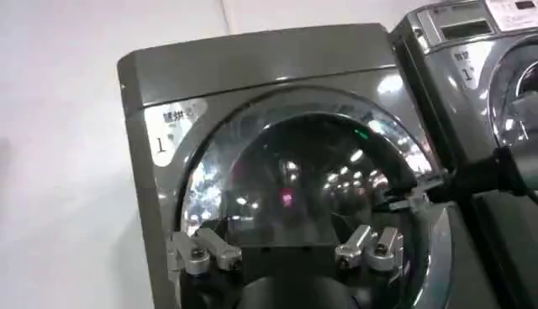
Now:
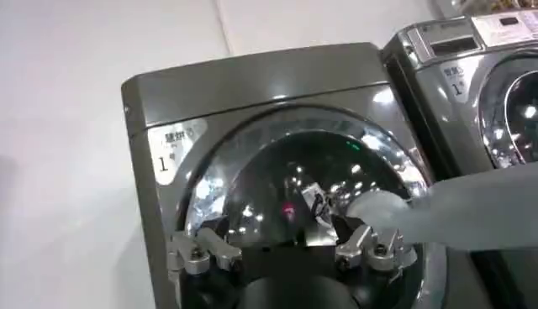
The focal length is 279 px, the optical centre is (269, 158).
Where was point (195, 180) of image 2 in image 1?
[193, 163]
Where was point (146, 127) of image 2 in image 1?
[143, 106]
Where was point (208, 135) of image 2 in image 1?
[207, 116]
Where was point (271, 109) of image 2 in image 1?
[273, 90]
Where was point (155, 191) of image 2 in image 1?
[153, 174]
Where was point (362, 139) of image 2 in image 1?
[367, 123]
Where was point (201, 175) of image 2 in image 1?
[199, 158]
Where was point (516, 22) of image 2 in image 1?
[532, 6]
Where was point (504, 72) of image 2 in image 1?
[517, 59]
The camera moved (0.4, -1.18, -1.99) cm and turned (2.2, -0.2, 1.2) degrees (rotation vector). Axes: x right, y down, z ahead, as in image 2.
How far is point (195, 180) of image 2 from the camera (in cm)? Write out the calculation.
In image 1: (193, 163)
Lens distortion: small
Corrected for the turn = (193, 163) rotated by (-2.2, 0.2, -1.2) degrees = (194, 175)
Shift in y = 175 − 180 = -5 px, too small to triangulate
Estimated depth ≈ 51.1 cm
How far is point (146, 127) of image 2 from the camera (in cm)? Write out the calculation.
In image 1: (143, 106)
Lens distortion: small
Corrected for the turn = (143, 106) rotated by (-2.2, 0.2, -1.2) degrees = (144, 120)
Shift in y = 120 − 127 = -7 px, too small to triangulate
Estimated depth ≈ 52.6 cm
